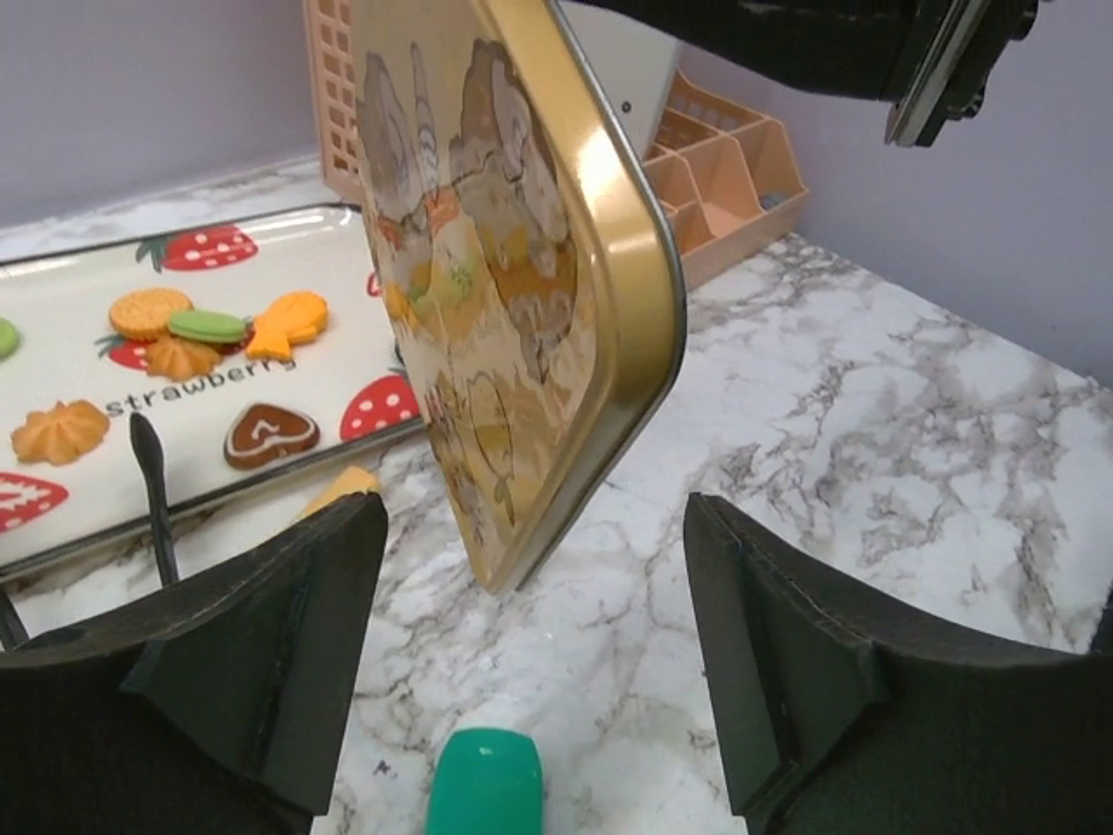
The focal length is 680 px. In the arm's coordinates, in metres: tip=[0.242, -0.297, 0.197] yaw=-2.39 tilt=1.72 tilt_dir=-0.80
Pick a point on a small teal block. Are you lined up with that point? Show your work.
Small teal block: pixel (487, 783)
Where the gripper would land if lowered straight down: (531, 512)
Offset right in the picture ≈ 0.001 m
Offset up in the picture ≈ 0.004 m
Picture right, in the arm's axes = (cos(yaw), sin(yaw)) = (cos(-2.39), sin(-2.39)) = (-0.731, -0.683)
Picture up, in the arm's axes = (-sin(yaw), cos(yaw)) = (0.683, -0.731)
Move = offset right * picture right + offset up * picture up = 0.001 * (-0.731, -0.683) + 0.004 * (0.683, -0.731) = (0.002, -0.004) m
New position = tip + move = (0.242, -0.297) + (0.002, -0.004) = (0.244, -0.301) m
Length of the move = sqrt(0.002^2 + (-0.004)^2) = 0.004 m
Lined up (within 0.02 m)? 0.004 < 0.02, so yes
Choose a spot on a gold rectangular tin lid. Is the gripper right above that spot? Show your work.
Gold rectangular tin lid: pixel (505, 296)
Where the gripper would land if lowered straight down: (531, 512)
Offset right in the picture ≈ -0.010 m
Offset up in the picture ≈ 0.024 m
Picture right, in the arm's axes = (cos(yaw), sin(yaw)) = (cos(-2.39), sin(-2.39)) = (-0.731, -0.683)
Picture up, in the arm's axes = (-sin(yaw), cos(yaw)) = (0.683, -0.731)
Move = offset right * picture right + offset up * picture up = -0.010 * (-0.731, -0.683) + 0.024 * (0.683, -0.731) = (0.024, -0.011) m
New position = tip + move = (0.242, -0.297) + (0.024, -0.011) = (0.266, -0.308) m
Length of the move = sqrt(0.024^2 + (-0.011)^2) = 0.026 m
Lined up (within 0.02 m)? 0.026 >= 0.02, so no
